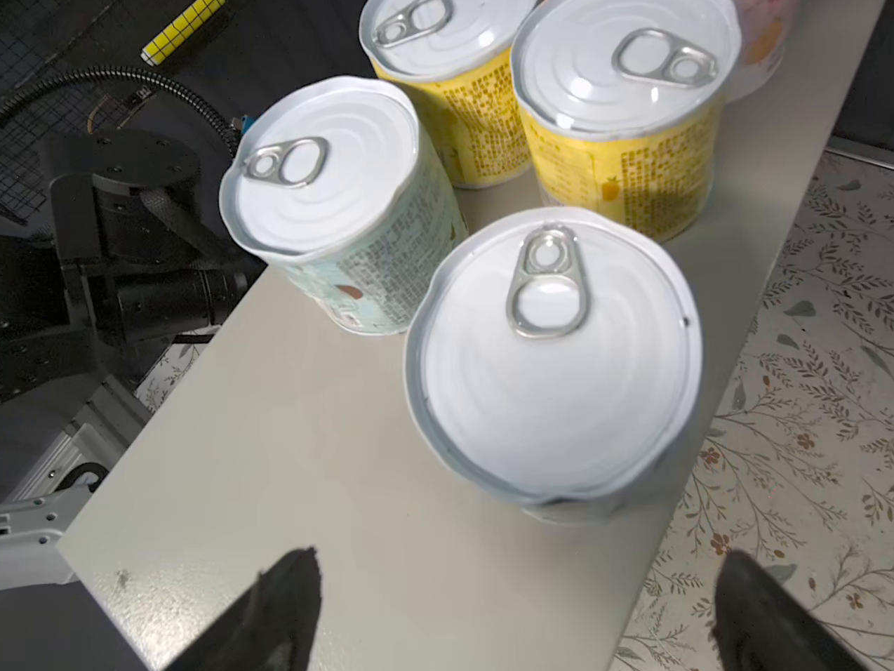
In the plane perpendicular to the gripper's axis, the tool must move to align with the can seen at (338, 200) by 0.06 meters to the left and 0.05 meters up.
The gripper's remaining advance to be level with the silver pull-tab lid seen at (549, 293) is 0.06 meters.
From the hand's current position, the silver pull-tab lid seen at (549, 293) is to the right.
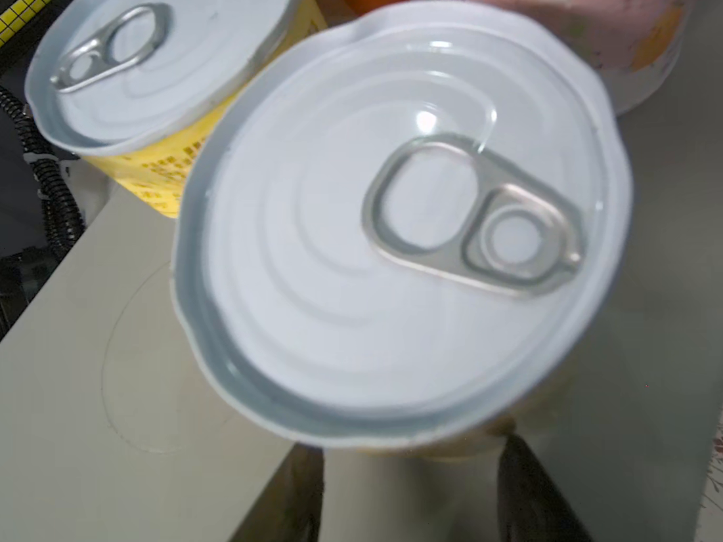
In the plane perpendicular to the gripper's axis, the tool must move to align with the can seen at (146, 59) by 0.06 meters to the left and 0.07 meters up.
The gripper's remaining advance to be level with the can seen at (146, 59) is 0.05 meters.
